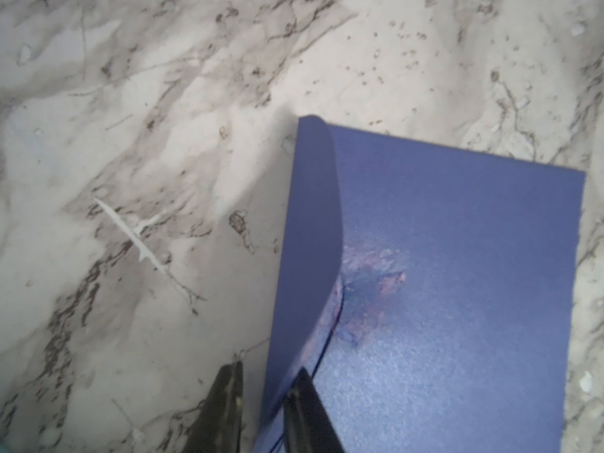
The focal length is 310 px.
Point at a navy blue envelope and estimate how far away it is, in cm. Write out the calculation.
Location: (424, 309)
Edge pixels: (277, 293), (568, 337)
Apparent size = sqrt((568 - 277)^2 + (337 - 293)^2) = 294 px
True size: about 10.2 cm
Depth = focal length * true size / apparent size = 310 * 10.2 / 294 = 10.8 cm
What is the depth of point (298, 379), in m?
0.09
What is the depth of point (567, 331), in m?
0.11
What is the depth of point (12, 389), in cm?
9.5
